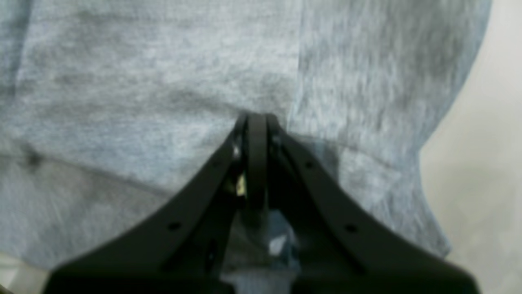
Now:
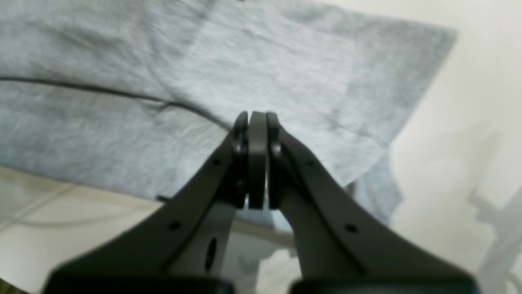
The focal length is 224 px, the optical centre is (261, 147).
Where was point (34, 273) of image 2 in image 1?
out of view
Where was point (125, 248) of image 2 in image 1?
on the gripper
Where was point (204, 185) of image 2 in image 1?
on the gripper
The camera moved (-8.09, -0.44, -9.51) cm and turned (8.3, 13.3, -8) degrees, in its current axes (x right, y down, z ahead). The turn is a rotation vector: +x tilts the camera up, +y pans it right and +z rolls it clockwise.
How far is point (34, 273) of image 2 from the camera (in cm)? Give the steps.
Match in image 1: out of view, so can't triangulate
Estimated depth ≈ 11.1 cm
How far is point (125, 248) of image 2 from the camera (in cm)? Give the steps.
Match in image 1: it moves with the camera, so can't triangulate
Estimated depth ≈ 4.8 cm
